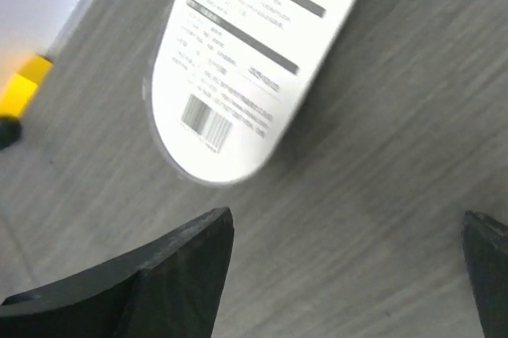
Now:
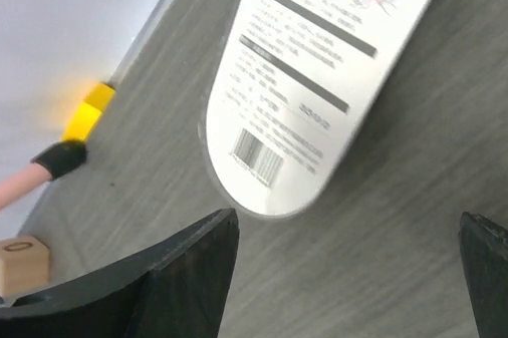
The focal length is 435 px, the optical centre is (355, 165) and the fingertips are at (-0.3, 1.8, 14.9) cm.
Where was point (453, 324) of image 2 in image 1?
[402, 285]
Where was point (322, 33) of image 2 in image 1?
out of view
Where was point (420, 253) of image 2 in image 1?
[370, 216]
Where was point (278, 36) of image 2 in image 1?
out of view
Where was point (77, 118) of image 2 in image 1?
[10, 92]
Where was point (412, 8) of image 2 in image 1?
out of view
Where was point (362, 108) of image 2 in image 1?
[312, 69]
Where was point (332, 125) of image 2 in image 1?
[281, 87]
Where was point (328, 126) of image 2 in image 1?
[278, 89]
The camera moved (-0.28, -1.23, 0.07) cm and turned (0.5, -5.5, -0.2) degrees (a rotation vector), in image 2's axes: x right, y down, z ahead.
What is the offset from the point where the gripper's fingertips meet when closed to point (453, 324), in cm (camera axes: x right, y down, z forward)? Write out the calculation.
Same point in image 1: (402, 285)
Lens distortion: small
Without the rotation = (402, 285) rotated by (-0.5, 5.5, 0.2) degrees = (445, 291)
Shift in y = 291 − 324 = -33 px
Pixels from centre = 291 − 165 = 126 px
Depth = (focal length × move down − pixels from centre × move ahead) / shift = (435 × (-1.23) − 126 × 0.07) / (-33) = (-535.05 − 8.82) / (-33) = -543.87 / (-33) = 16.5 cm
Right of the camera = (x − centre x) × depth / focal length = (453 − 355) × 16.5 / 435 = 3.7 cm
Down from the camera = (y − centre y) × depth / focal length = (324 − 165) × 16.5 / 435 = 6.0 cm
From the fingertips = (right, down, depth) − fingertips = (3.7, 6.0, 16.5) − (-0.3, 1.8, 14.9) = (4.0, 4.2, 1.6) cm
Between the fingers? no
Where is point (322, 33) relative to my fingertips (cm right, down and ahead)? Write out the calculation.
Same point in image 1: out of view, so can't triangulate
Estimated depth ≈ 15.7 cm
Right of the camera = (x − centre x) × depth / focal length = (322 − 355) × 15.7 / 435 = -1.2 cm
Down from the camera = (y − centre y) × depth / focal length = (33 − 165) × 15.7 / 435 = -4.8 cm
From the fingertips = (right, down, depth) − fingertips = (-1.2, -4.8, 15.7) − (-0.3, 1.8, 14.9) = (-0.9, -6.6, 0.8) cm
Between the fingers? no
